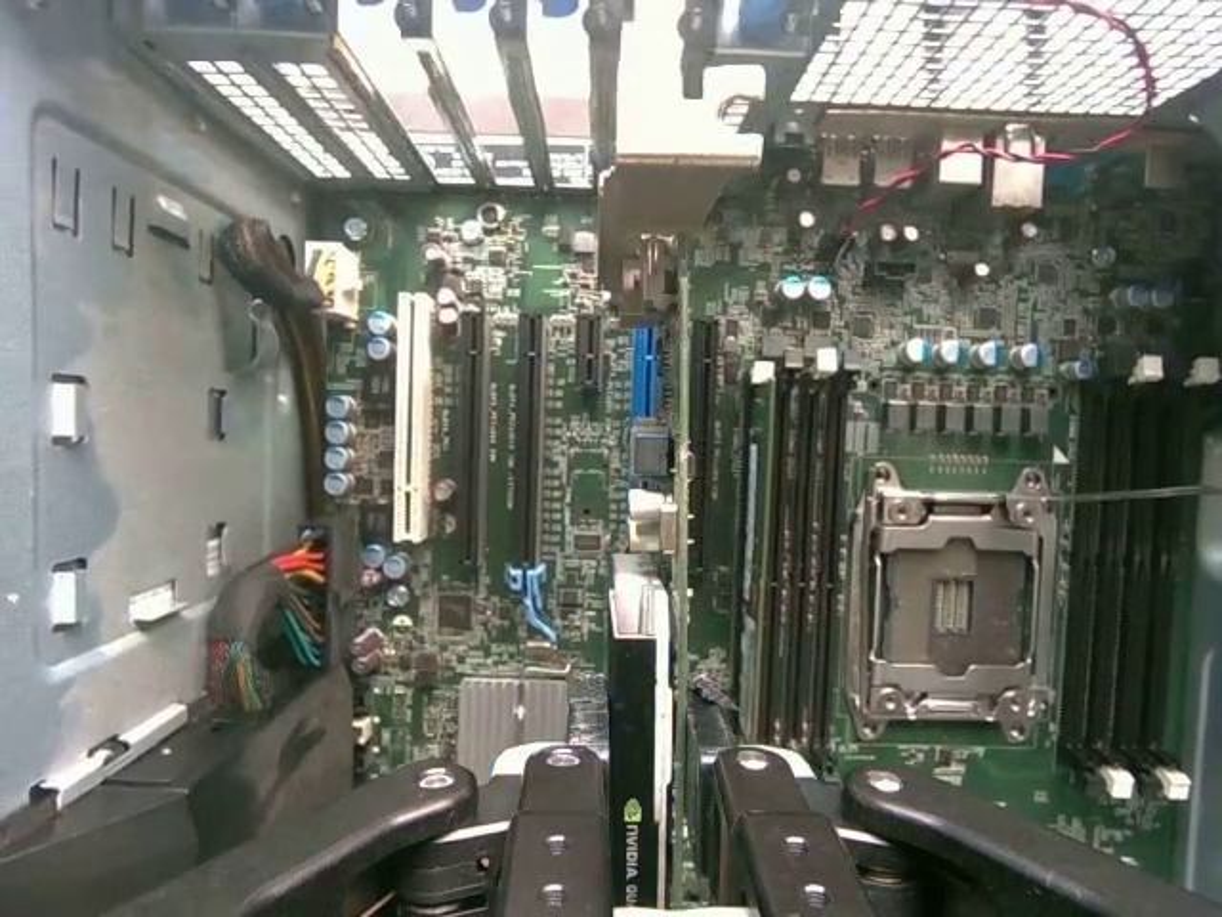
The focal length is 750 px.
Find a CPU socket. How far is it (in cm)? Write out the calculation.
Position in the image: (948, 600)
Endpoints: (947, 720), (955, 493)
Size in pixels = √((955 - 947)² + (720 - 493)²) = 227 px
Actual size ≈ 8.4 cm
Distance from the camera = focal length × actual size / size in pixels = 750 × 8.4 / 227 = 27.8 cm
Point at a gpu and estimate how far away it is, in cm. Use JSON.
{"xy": [642, 746], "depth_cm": 12.6}
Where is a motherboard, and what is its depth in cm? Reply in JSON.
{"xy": [514, 497], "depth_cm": 27.1}
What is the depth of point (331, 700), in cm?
23.6
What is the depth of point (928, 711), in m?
0.274
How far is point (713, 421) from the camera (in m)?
0.263
